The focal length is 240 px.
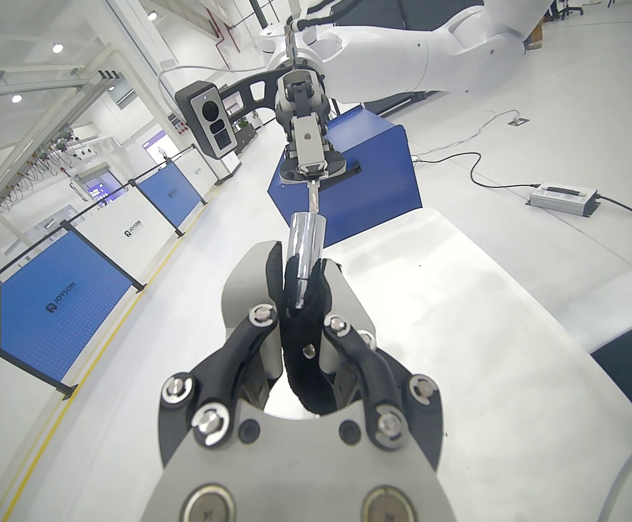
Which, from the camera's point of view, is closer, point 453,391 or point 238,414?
point 238,414

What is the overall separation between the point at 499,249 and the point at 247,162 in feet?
21.760

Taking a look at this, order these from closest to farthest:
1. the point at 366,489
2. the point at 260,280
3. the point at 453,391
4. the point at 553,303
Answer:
the point at 366,489 < the point at 260,280 < the point at 453,391 < the point at 553,303

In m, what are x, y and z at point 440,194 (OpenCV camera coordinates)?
(0.989, -0.508, 1.668)

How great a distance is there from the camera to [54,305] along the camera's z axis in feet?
7.223

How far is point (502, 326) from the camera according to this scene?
1.126ft

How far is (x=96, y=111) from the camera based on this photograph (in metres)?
4.870

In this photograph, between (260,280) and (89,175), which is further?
(89,175)

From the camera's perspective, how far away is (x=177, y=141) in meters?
5.303

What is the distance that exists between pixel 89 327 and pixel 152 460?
2037 millimetres

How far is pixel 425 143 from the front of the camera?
2373 millimetres

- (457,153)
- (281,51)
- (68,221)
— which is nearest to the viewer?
(281,51)

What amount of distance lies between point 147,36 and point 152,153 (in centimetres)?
232.1

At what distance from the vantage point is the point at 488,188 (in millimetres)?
1472

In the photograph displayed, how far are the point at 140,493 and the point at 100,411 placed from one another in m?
0.959

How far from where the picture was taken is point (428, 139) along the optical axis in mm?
2416

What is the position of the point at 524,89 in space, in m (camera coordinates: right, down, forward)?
(2.295, -1.816, 2.206)

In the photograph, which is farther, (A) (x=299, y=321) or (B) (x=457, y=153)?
(B) (x=457, y=153)

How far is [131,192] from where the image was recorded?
11.821 feet

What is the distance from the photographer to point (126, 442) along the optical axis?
131.2 cm

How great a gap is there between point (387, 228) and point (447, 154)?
6.239 feet

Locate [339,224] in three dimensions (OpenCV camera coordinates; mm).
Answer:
(113, -127, 736)

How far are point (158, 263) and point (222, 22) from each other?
652.2cm
